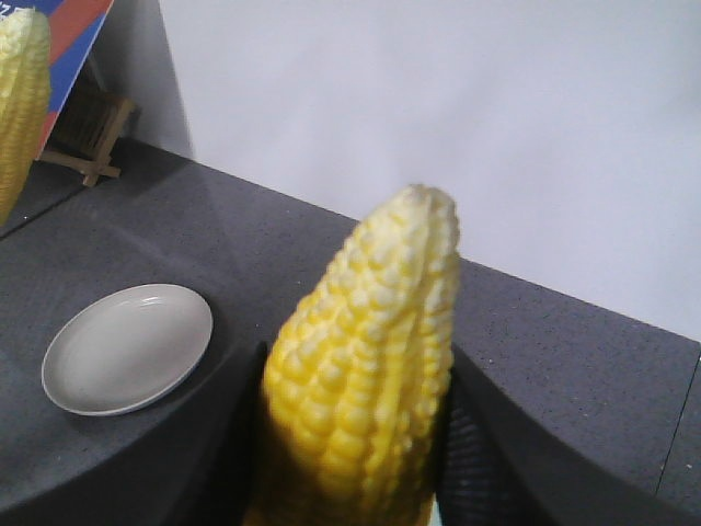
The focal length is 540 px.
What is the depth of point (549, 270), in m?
0.69
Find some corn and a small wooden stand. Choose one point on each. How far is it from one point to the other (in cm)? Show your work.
Corn: at (356, 378), depth ≈ 9.4 cm
Small wooden stand: at (89, 126), depth ≈ 107.7 cm
Difference in the image plane ≈ 58.5 cm
Depth difference = 107.7 − 9.4 = 98.3 cm
Distance = √(difference in the image plane² + depth difference²) = √(58.5² + 98.3²) = 114.4 cm
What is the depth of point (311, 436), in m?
0.10
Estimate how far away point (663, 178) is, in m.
0.56
